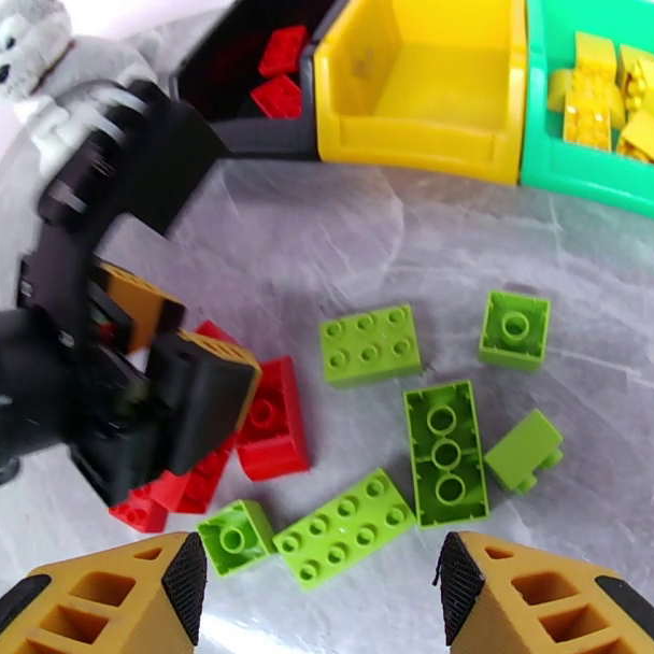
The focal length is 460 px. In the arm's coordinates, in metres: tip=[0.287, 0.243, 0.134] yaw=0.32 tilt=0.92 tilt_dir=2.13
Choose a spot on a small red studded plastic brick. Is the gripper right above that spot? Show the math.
Small red studded plastic brick: pixel (286, 42)
Spot straight below the gripper: (399, 532)
Offset right in the image ~ -0.060 m
Offset up in the image ~ 0.371 m
Image right, in the arm's axes = (cos(yaw), sin(yaw)) = (cos(0.32), sin(0.32)) = (0.949, 0.315)
Image up, in the arm's axes = (-sin(yaw), cos(yaw)) = (-0.315, 0.949)
Move = offset right * image right + offset up * image up = -0.060 * (0.949, 0.315) + 0.371 * (-0.315, 0.949) = (-0.174, 0.333) m
Goal = tip + move = (0.287, 0.243) + (-0.174, 0.333) = (0.113, 0.576) m
Length of the move = sqrt((-0.174)**2 + 0.333**2) = 0.376 m
Lined up (within 0.02 m)? 0.376 >= 0.02, so no
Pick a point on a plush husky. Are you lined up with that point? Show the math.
Plush husky: pixel (24, 57)
Spot straight below the gripper: (399, 532)
Offset right in the image ~ -0.248 m
Offset up in the image ~ 0.319 m
Image right, in the arm's axes = (cos(yaw), sin(yaw)) = (cos(0.32), sin(0.32)) = (0.949, 0.315)
Image up, in the arm's axes = (-sin(yaw), cos(yaw)) = (-0.315, 0.949)
Move = offset right * image right + offset up * image up = -0.248 * (0.949, 0.315) + 0.319 * (-0.315, 0.949) = (-0.336, 0.225) m
Goal = tip + move = (0.287, 0.243) + (-0.336, 0.225) = (-0.049, 0.468) m
Length of the move = sqrt((-0.336)**2 + 0.225**2) = 0.404 m
Lined up (within 0.02 m)? 0.404 >= 0.02, so no
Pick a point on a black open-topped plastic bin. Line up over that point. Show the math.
Black open-topped plastic bin: pixel (218, 75)
Spot straight below the gripper: (399, 532)
Offset right in the image ~ -0.108 m
Offset up in the image ~ 0.318 m
Image right, in the arm's axes = (cos(yaw), sin(yaw)) = (cos(0.32), sin(0.32)) = (0.949, 0.315)
Image up, in the arm's axes = (-sin(yaw), cos(yaw)) = (-0.315, 0.949)
Move = offset right * image right + offset up * image up = -0.108 * (0.949, 0.315) + 0.318 * (-0.315, 0.949) = (-0.203, 0.268) m
Goal = tip + move = (0.287, 0.243) + (-0.203, 0.268) = (0.084, 0.511) m
Length of the move = sqrt((-0.203)**2 + 0.268**2) = 0.336 m
Lined up already (within 0.02 m)? 0.336 >= 0.02, so no
